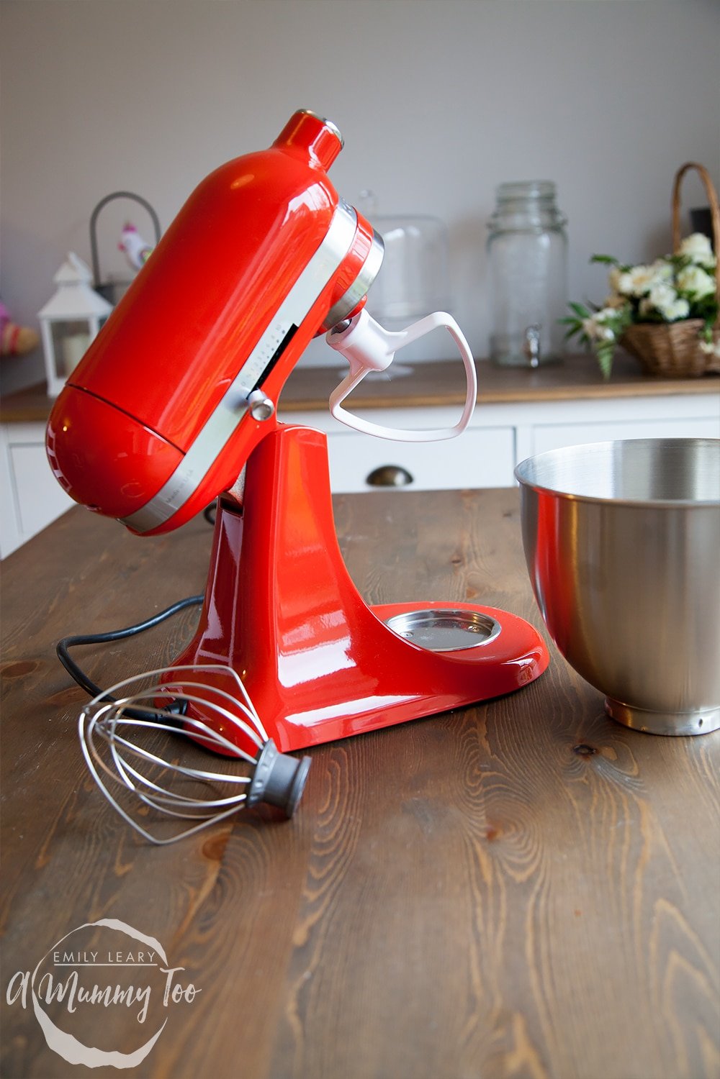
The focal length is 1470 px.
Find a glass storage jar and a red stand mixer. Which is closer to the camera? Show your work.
Glass storage jar: at (527, 275), depth ≈ 238.0 cm
Red stand mixer: at (263, 470), depth ≈ 92.7 cm
Compare the depths: 92.7 < 238.0
Answer: red stand mixer
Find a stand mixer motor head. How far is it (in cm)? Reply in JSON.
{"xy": [212, 334], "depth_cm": 86.6}
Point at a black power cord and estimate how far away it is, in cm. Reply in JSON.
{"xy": [116, 636], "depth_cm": 107.4}
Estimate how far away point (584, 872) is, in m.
0.769
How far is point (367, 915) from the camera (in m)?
0.750
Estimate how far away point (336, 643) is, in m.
0.944
